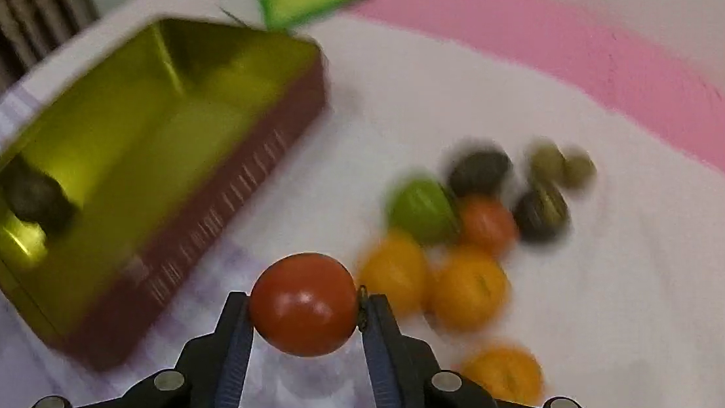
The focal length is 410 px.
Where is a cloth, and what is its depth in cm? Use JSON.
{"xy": [618, 313], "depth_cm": 16.6}
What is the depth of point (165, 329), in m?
0.199
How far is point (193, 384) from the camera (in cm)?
7.7
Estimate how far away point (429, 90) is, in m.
0.284
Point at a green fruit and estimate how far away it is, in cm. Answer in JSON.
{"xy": [421, 209], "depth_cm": 18.9}
